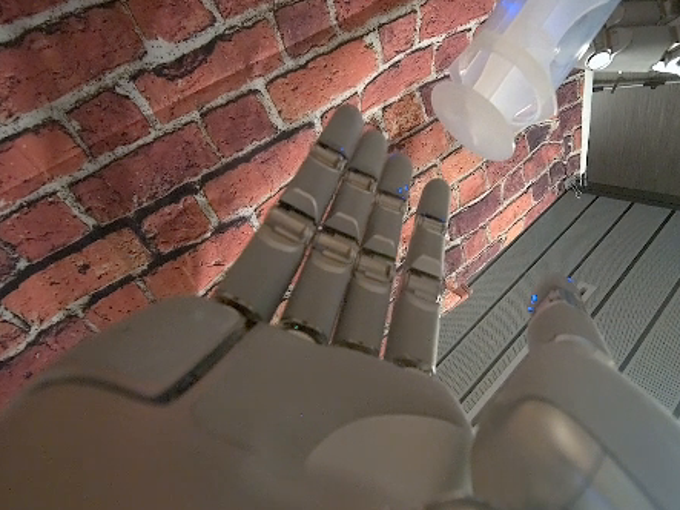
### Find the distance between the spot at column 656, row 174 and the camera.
Around 1699 millimetres.

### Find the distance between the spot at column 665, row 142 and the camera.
Around 1580 millimetres.

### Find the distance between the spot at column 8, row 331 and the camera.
Around 523 millimetres.

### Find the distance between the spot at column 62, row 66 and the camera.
Around 454 millimetres.

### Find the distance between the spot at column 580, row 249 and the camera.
Around 1706 millimetres.

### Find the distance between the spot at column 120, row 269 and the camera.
Around 546 millimetres.

